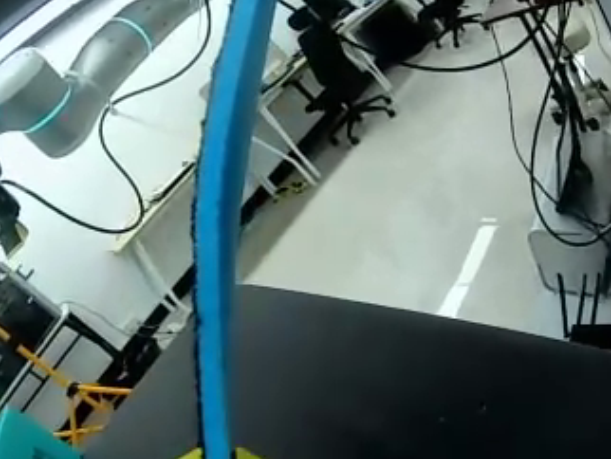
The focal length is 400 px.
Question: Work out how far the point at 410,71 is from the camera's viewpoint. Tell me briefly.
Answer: 3.606 metres from the camera.

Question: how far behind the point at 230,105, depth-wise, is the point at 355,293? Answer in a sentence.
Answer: Depth difference is 1.683 metres.

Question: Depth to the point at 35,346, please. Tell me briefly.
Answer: Close to 2.052 metres.

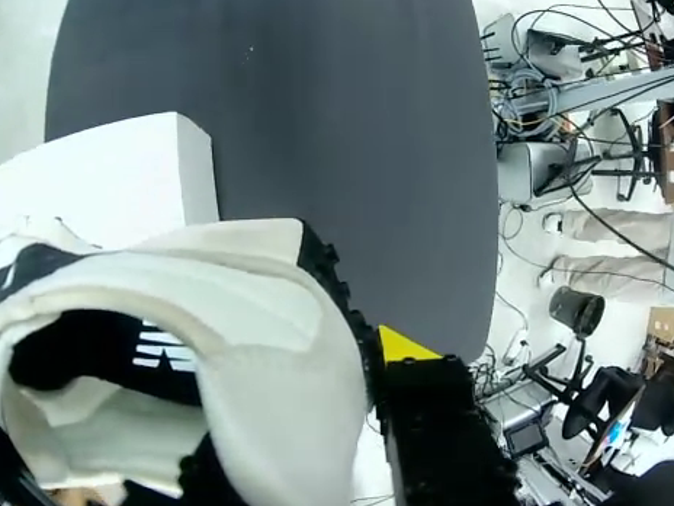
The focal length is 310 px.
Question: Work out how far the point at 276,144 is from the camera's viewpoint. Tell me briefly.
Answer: 0.355 metres from the camera.

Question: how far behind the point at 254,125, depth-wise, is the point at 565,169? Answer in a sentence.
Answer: Depth difference is 0.496 metres.

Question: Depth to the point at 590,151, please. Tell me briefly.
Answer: Close to 0.891 metres.

